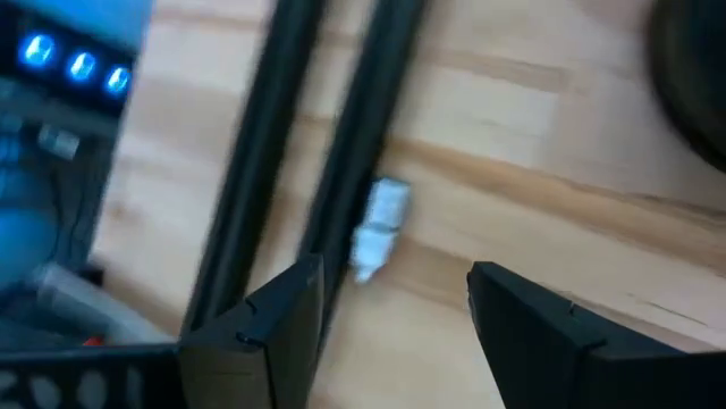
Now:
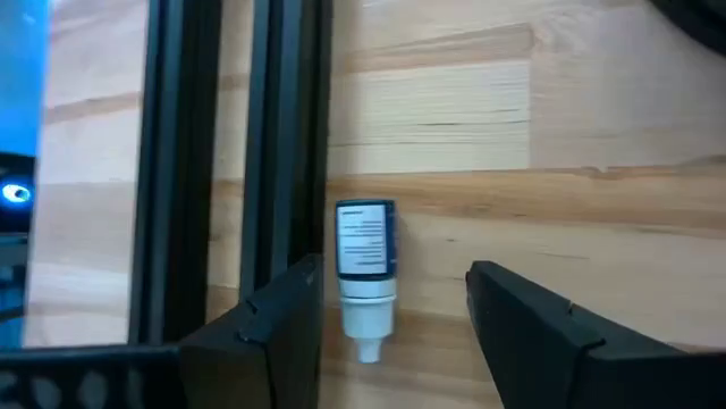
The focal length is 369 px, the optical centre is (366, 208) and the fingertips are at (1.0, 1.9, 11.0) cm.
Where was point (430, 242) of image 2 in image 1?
[447, 201]
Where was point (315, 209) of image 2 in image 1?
[378, 156]
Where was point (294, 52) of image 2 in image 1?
[399, 39]
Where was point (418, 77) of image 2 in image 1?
[478, 82]
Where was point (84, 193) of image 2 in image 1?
[185, 93]
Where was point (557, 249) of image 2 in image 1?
[532, 227]
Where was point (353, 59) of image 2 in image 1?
[436, 53]
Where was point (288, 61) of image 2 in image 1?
[393, 45]
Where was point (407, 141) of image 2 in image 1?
[456, 125]
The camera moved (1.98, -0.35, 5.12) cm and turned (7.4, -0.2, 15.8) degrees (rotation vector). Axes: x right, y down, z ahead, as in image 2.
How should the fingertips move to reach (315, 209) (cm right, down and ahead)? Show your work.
Same point in image 1: (378, 156)
Lens distortion: small
With the camera's turn undone = (378, 156) rotated by (-7.4, 0.2, -15.8) degrees = (371, 202)
Parallax in x = 371 - 315 = 56 px
Pixels from centre = 371 - 366 = 5 px
Depth = (focal length * move right - pixels from centre * move ahead) / parallax = (369 * 1.98 - 5 * 5.12) / 56 = (730.62 - 25.6) / 56 = 705.02 / 56 = 12.6 cm
Right of the camera = (x - centre x) * depth / focal length = (315 - 366) * 12.6 / 369 = -1.7 cm
Down from the camera = (y - centre y) * depth / focal length = (209 - 208) * 12.6 / 369 = 0.0 cm
Offset = (right, down, depth) - fingertips = (-1.7, 0.0, 12.6) - (1.0, 1.9, 11.0) = (-2.7, -1.9, 1.6) cm
Is that point where the fingertips would close? no
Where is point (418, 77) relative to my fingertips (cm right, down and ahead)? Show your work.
Same point in image 1: (478, 82)
Lens distortion: small
With the camera's turn undone = (478, 82) rotated by (-7.4, 0.2, -15.8) degrees = (444, 108)
Parallax in y = 108 - 77 = 31 px
Pixels from centre = 108 - 208 = -100 px
Depth = (focal length * move down - pixels from centre * move ahead) / parallax = (369 * (-0.35) - (-100) * 5.12) / 31 = (-129.15 - (-512)) / 31 = 382.85 / 31 = 12.4 cm
Right of the camera = (x - centre x) * depth / focal length = (418 - 366) * 12.4 / 369 = 1.7 cm
Down from the camera = (y - centre y) * depth / focal length = (77 - 208) * 12.4 / 369 = -4.4 cm
Offset = (right, down, depth) - fingertips = (1.7, -4.4, 12.4) - (1.0, 1.9, 11.0) = (0.7, -6.3, 1.4) cm
Is that point where the fingertips would close? no
